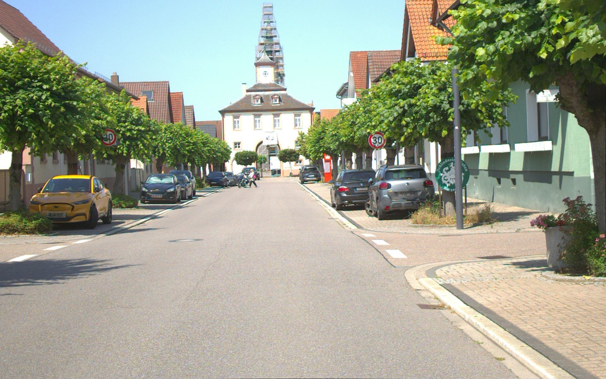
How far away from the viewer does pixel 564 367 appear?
8301 mm

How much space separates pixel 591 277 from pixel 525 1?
153 inches

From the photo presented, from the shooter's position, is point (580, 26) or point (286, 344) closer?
point (286, 344)

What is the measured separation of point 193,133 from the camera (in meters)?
65.9

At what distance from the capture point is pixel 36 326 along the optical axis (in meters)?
11.1

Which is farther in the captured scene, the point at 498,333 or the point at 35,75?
the point at 35,75

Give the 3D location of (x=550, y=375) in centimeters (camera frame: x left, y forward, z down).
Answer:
(-184, 800, 139)

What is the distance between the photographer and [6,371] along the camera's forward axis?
8504mm

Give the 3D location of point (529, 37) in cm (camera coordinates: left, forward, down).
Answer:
(-269, 1276, -174)

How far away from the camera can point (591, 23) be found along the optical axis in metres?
10.3

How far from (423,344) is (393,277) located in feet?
19.2

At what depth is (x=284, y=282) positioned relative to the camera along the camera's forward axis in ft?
48.9

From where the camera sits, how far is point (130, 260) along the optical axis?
18.5 m

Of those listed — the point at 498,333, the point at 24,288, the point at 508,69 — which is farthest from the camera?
the point at 24,288

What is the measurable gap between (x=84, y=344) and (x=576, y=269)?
7.66 m

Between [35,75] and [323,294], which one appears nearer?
[323,294]

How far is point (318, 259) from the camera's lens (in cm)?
1802

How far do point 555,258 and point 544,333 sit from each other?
8404mm

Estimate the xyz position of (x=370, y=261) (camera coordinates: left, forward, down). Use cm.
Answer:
(-112, 1746, 122)

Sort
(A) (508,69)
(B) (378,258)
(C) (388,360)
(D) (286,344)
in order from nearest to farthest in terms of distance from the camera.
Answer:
(C) (388,360)
(D) (286,344)
(A) (508,69)
(B) (378,258)

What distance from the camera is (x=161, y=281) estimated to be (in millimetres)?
15073

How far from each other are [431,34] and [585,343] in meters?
45.7

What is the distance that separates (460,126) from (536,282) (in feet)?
44.7
